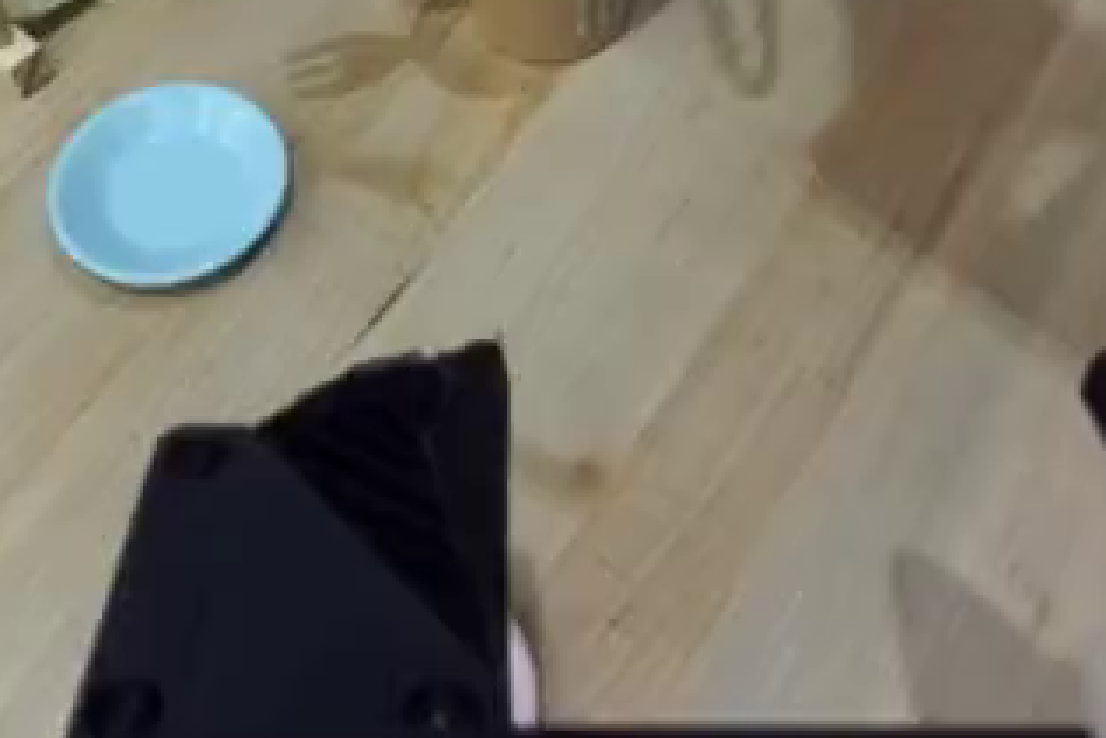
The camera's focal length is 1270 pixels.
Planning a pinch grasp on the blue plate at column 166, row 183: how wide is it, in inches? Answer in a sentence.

The real-world width of the blue plate at column 166, row 183 is close to 3.1 in.

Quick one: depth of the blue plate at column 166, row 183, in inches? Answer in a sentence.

The blue plate at column 166, row 183 is at a depth of 16.9 in.

